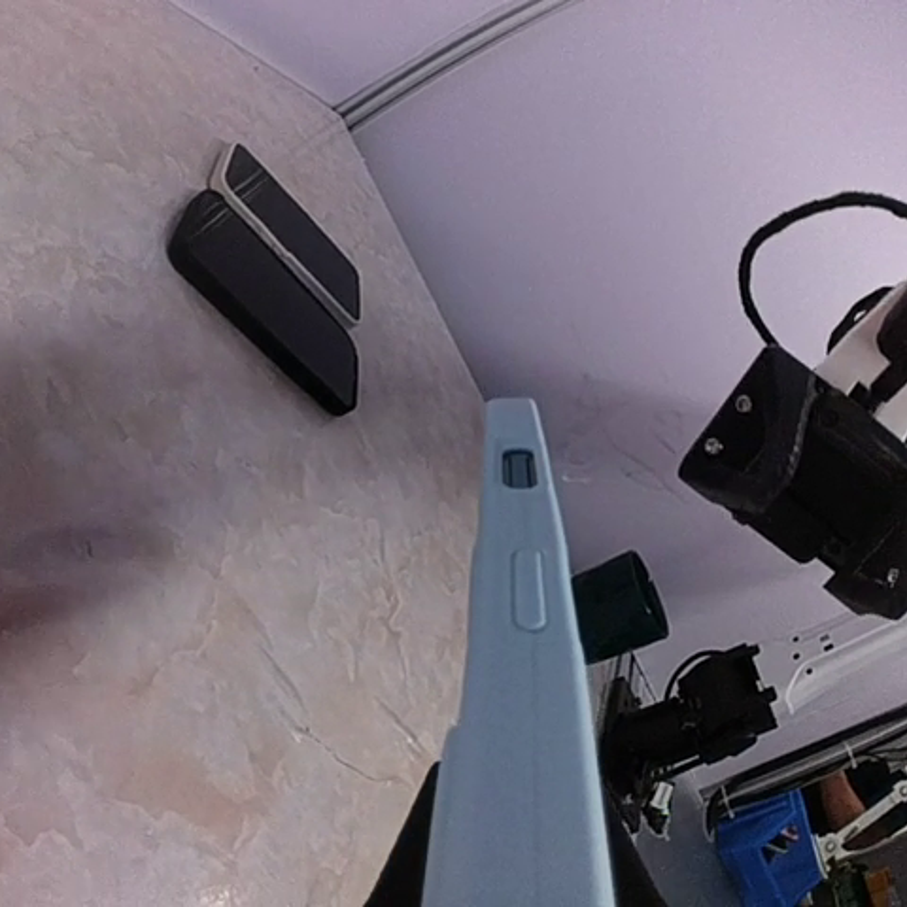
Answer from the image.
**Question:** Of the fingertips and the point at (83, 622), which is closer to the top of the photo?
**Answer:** the point at (83, 622)

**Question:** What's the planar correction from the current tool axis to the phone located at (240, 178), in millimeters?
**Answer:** left 166 mm; up 79 mm

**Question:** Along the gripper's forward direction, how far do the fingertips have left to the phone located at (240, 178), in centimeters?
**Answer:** 35.8 cm

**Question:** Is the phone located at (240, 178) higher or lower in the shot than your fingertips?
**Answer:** higher

